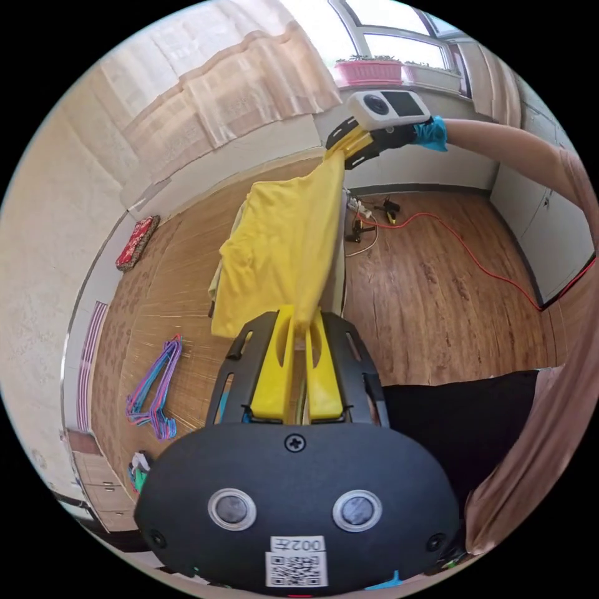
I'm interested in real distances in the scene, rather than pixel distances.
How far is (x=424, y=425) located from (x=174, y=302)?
0.867 meters

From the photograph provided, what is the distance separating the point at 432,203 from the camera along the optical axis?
1.044m

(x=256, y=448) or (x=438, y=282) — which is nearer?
(x=256, y=448)

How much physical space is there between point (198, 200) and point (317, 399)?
1458 millimetres

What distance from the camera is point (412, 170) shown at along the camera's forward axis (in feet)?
3.209

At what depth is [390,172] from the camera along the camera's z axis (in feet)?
3.420

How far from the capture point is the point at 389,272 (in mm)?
946

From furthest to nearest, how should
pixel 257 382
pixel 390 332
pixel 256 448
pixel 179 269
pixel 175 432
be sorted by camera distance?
pixel 390 332
pixel 179 269
pixel 175 432
pixel 257 382
pixel 256 448

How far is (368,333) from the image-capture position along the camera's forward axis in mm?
856

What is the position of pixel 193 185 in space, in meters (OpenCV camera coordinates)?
(-0.848, -0.922, 1.024)

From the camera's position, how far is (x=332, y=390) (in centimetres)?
6.8

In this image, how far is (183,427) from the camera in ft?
1.217

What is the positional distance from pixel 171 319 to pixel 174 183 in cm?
121.7

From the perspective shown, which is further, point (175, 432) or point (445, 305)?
point (445, 305)

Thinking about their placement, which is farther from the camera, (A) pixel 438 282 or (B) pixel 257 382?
(A) pixel 438 282

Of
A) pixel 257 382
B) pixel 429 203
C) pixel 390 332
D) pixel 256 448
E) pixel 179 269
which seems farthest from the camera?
pixel 429 203

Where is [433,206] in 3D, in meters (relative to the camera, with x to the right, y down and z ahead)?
(1.031, -0.768, 1.031)

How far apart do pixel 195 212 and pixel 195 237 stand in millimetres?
342

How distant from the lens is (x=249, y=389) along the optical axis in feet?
0.219

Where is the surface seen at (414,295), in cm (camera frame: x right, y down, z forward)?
(60.8, -5.0, 84.9)

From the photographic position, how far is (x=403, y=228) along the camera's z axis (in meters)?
1.035

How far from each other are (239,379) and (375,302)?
0.935 meters

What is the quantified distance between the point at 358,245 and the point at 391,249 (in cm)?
21.5
